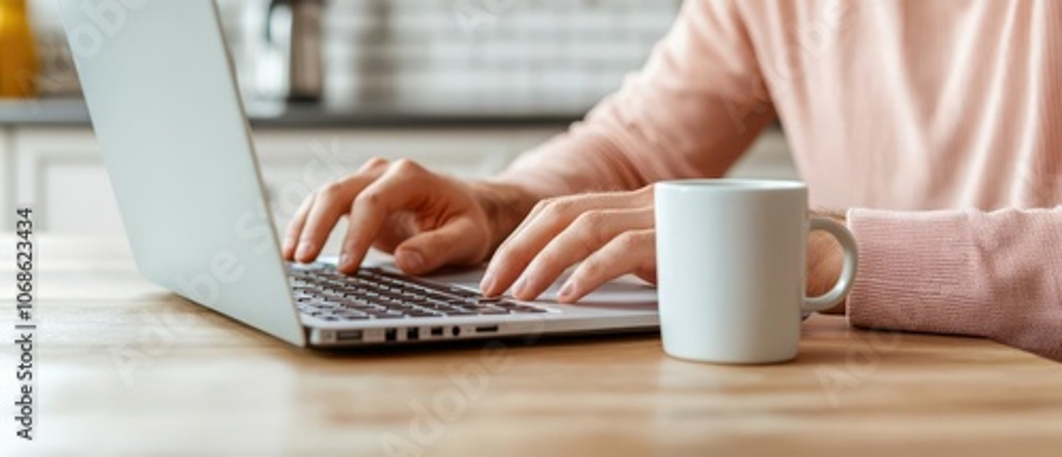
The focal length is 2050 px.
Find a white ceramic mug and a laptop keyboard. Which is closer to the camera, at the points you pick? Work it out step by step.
White ceramic mug: at (738, 268), depth ≈ 105.3 cm
Laptop keyboard: at (387, 296), depth ≈ 120.8 cm
Depths: 105.3 < 120.8
Closer: white ceramic mug
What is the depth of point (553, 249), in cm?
116.6
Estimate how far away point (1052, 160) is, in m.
1.567
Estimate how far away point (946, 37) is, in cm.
166.1
